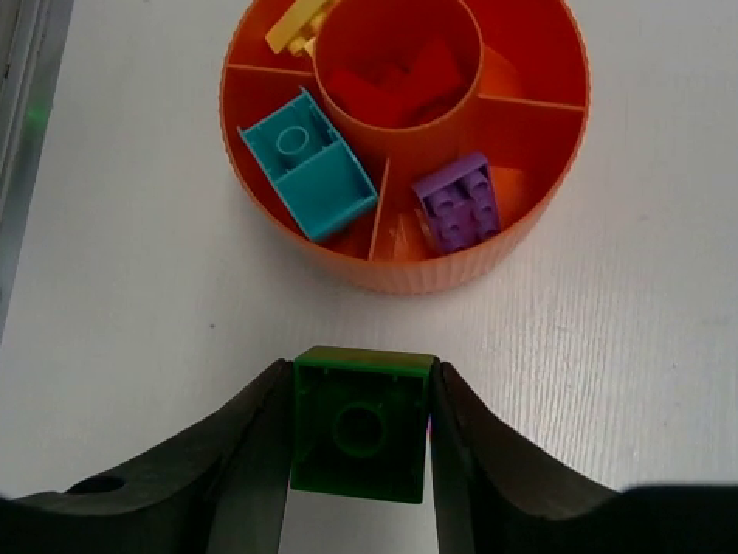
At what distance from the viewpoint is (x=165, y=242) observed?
34.5 cm

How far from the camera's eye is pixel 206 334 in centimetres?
33.2

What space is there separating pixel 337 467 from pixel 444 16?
0.173 metres

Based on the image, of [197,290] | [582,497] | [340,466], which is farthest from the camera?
[197,290]

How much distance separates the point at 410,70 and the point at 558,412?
181 millimetres

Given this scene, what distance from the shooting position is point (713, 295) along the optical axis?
1.009ft

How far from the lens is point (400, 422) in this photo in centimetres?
13.4

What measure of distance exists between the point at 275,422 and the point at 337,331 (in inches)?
8.21

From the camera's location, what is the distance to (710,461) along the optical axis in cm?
29.2

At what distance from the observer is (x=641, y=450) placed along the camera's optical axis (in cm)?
29.6

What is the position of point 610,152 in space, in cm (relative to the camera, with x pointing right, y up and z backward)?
(13.1, 6.7, -32.8)

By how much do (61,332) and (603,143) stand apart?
317 mm

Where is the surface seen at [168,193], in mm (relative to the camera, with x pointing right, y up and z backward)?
(-114, 47, -351)

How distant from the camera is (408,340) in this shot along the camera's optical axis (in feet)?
1.049

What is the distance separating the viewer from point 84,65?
14.71 inches

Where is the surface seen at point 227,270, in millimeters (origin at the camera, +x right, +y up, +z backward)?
(-78, 3, -338)

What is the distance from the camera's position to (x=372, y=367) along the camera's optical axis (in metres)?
0.131

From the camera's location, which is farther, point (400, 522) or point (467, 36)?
point (400, 522)

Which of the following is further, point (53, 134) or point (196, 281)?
point (53, 134)

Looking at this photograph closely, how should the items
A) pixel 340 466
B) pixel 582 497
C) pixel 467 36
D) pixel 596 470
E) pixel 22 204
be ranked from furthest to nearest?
pixel 22 204 → pixel 596 470 → pixel 467 36 → pixel 340 466 → pixel 582 497

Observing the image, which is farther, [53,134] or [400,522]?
[53,134]

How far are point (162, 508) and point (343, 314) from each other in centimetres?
26.5
